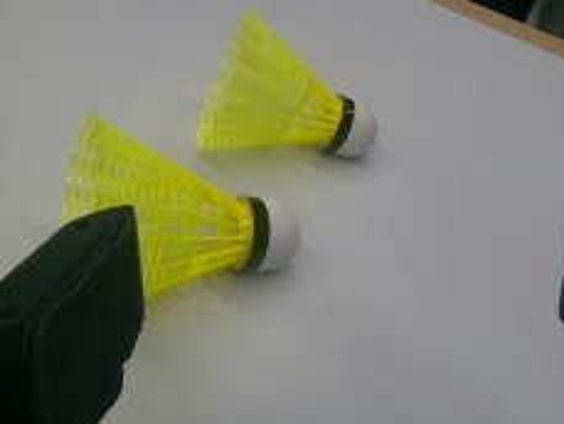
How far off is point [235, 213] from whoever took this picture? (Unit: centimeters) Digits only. 18.2
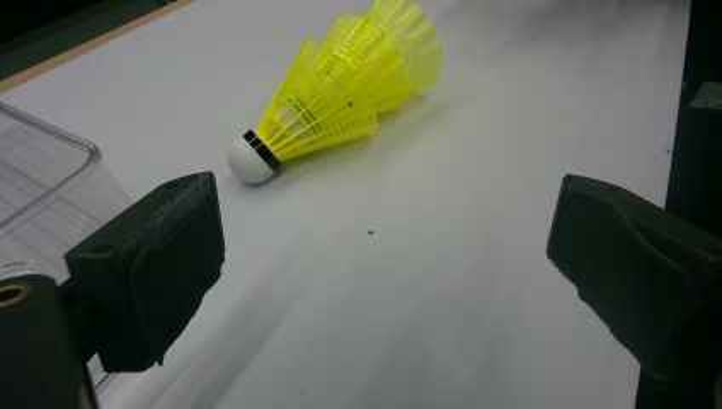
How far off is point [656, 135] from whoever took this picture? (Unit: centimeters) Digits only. 20.5
